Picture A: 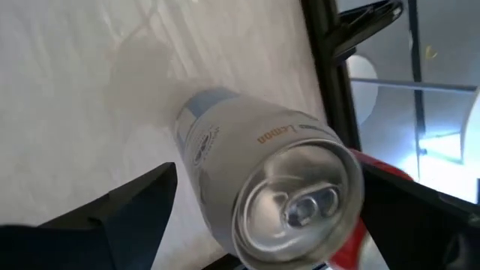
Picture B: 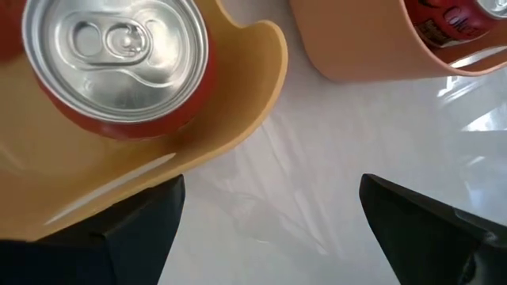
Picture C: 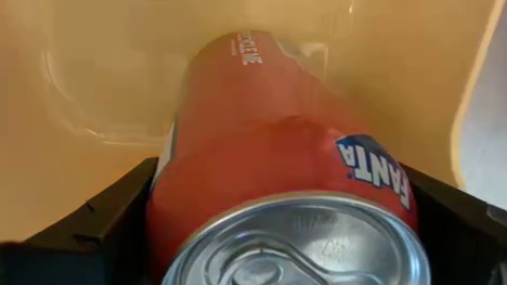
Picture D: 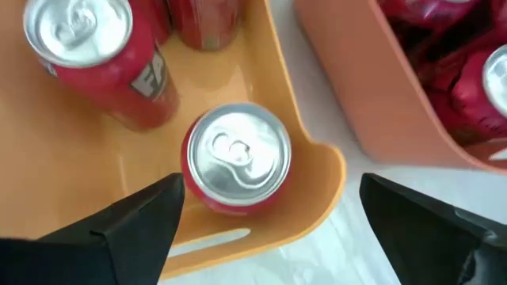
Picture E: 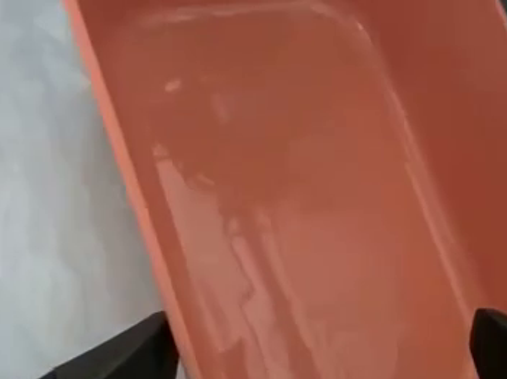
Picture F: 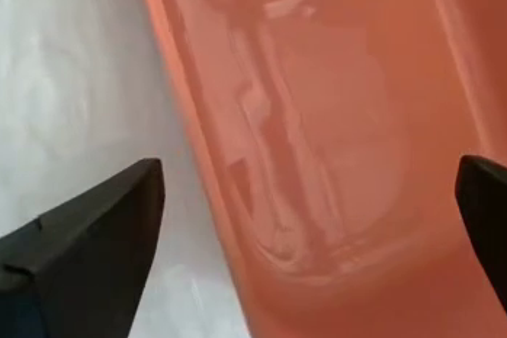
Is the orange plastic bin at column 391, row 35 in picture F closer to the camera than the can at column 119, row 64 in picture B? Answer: No.
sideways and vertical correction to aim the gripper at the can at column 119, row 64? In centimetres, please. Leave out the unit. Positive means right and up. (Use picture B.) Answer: -6.0, 5.0
